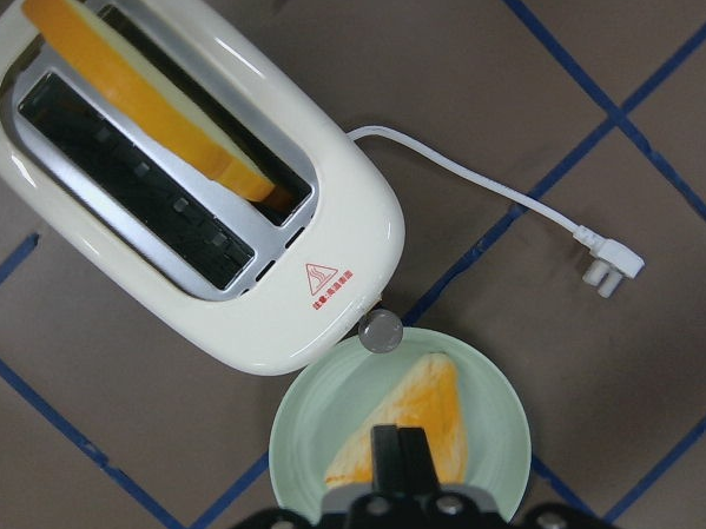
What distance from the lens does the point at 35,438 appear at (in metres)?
0.43

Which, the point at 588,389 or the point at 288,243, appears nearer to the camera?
the point at 288,243

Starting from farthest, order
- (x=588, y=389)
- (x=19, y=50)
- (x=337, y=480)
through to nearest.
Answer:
(x=588, y=389)
(x=337, y=480)
(x=19, y=50)

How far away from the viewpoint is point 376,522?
0.11 metres

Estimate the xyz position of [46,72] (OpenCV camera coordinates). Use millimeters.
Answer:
(-144, -90, 256)

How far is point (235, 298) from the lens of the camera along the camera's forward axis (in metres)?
0.27

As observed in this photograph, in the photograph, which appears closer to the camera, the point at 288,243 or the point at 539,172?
the point at 288,243

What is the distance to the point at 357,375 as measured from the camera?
1.396 ft

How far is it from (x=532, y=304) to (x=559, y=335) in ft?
0.11

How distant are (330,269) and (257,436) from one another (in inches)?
8.80

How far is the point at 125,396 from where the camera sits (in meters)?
0.43

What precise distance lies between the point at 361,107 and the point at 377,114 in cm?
1.4

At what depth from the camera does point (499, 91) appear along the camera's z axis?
1.358 ft

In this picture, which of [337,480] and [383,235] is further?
[337,480]

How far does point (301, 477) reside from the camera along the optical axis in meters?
0.43

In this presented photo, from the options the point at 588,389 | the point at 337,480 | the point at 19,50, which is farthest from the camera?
the point at 588,389

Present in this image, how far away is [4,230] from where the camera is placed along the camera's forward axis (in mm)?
415

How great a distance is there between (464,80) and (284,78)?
19.6cm

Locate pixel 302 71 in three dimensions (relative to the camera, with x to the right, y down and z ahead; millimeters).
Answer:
(-38, -146, 410)

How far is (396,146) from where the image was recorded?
41.5cm

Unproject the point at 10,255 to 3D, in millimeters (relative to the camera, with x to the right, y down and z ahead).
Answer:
(-260, -7, 416)

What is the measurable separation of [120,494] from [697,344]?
1.563ft

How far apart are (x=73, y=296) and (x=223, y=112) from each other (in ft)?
0.77
